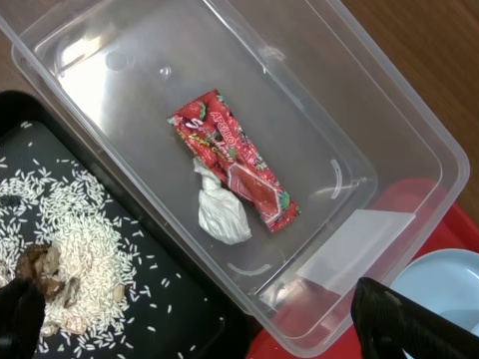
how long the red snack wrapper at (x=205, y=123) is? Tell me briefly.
13.4 cm end to end.
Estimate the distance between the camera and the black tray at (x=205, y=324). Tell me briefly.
The camera is 27.7 cm from the black tray at (x=205, y=324).
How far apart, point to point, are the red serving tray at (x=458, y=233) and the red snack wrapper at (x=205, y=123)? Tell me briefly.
That's roughly 28.5 cm.
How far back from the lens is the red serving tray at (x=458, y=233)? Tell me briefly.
I'd estimate 32.8 cm.
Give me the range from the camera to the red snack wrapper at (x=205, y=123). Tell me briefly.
Estimated at 28.0 cm.
